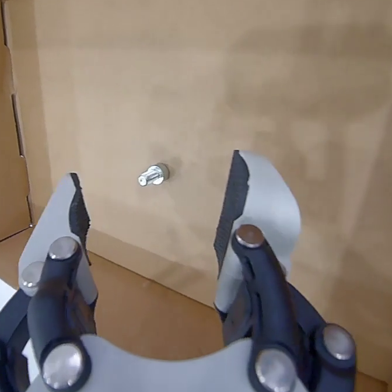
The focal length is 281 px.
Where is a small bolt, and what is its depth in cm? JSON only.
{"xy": [153, 176], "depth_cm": 17.2}
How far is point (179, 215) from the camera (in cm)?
18.7
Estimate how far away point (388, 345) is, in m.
0.14
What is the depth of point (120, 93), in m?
0.18
